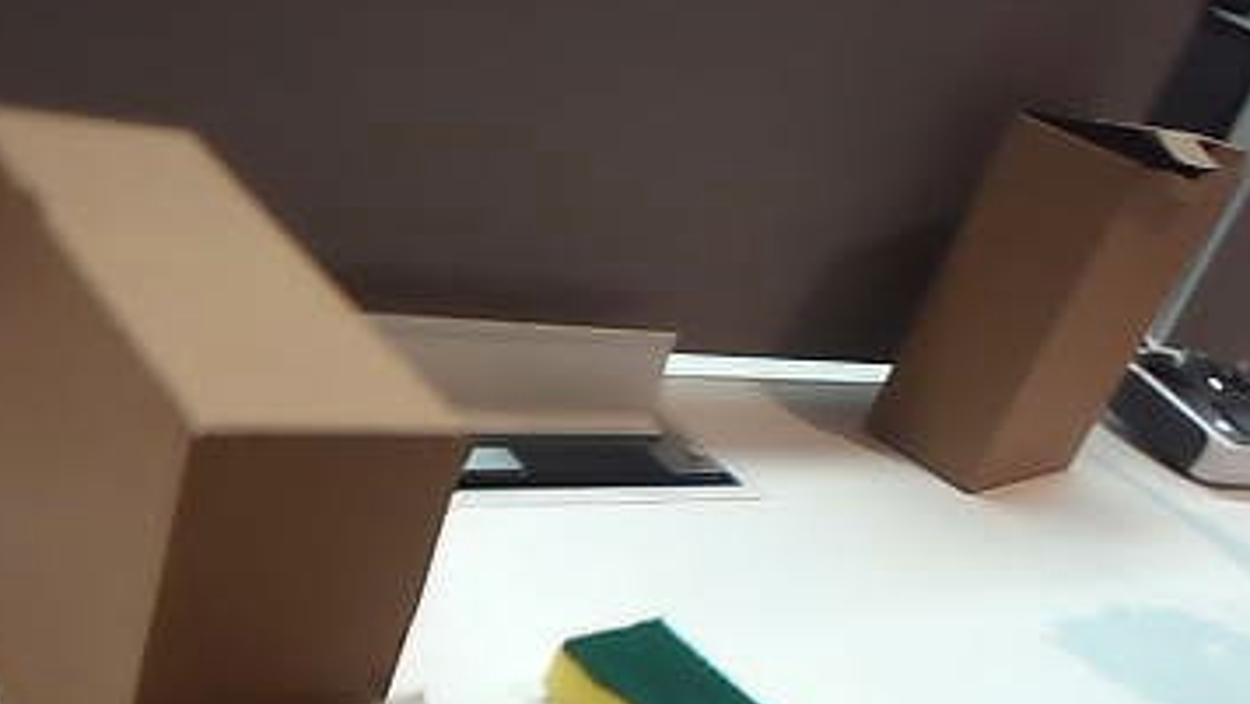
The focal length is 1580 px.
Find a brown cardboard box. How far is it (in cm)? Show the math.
Location: (1090, 218)
Endpoints: (958, 485), (1136, 128)
Size in pixels = √((1136 − 958)² + (485 − 128)²) = 399 px
Real size ≈ 25.3 cm
Distance = focal length × real size / size in pixels = 1580 × 25.3 / 399 = 100.2 cm
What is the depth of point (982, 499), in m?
1.094
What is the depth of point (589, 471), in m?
0.928
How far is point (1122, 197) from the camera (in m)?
0.998
